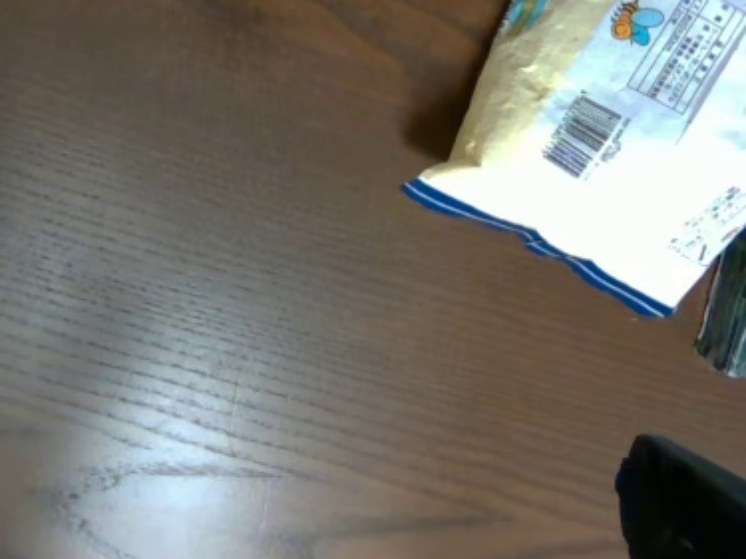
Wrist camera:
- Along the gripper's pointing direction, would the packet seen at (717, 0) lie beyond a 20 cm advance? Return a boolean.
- False
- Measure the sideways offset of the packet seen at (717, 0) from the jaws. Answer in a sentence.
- To be in line with the packet seen at (717, 0), the fingertips should slide 13.5 cm to the right.
